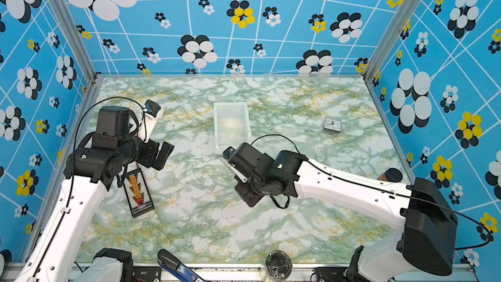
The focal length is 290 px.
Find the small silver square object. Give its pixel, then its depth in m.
(332, 124), 1.042 m
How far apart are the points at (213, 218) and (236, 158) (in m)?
0.32
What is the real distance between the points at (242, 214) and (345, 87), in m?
0.68
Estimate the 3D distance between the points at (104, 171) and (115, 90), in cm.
72.6
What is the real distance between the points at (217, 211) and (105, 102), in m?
0.61
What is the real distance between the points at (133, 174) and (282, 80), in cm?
70.0
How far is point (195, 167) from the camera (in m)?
0.96
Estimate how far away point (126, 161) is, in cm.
61.1
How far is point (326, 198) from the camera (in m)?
0.53
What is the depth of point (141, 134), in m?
0.68
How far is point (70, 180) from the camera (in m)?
0.48
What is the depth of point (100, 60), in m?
1.23
